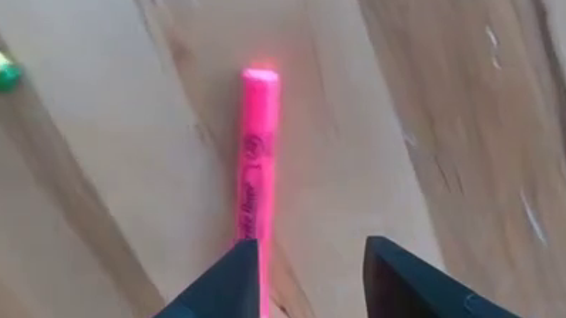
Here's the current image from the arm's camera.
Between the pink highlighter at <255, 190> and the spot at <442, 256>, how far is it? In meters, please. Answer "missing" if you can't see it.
Estimated: 0.060 meters.
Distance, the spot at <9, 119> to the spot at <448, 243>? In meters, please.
Close to 0.134 meters.
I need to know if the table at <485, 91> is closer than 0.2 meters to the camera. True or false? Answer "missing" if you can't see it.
true
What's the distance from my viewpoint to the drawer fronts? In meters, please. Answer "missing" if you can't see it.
missing
